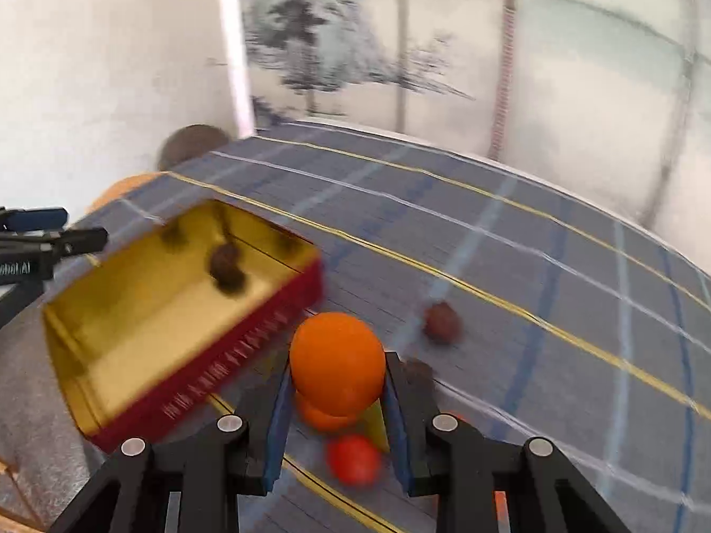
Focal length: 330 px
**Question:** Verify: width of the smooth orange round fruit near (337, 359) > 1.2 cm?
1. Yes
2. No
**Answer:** 1

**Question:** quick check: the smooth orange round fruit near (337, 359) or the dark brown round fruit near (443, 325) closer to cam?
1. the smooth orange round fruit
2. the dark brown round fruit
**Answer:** 1

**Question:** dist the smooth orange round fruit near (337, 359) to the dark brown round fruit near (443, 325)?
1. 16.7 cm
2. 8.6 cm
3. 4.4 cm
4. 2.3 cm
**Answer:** 1

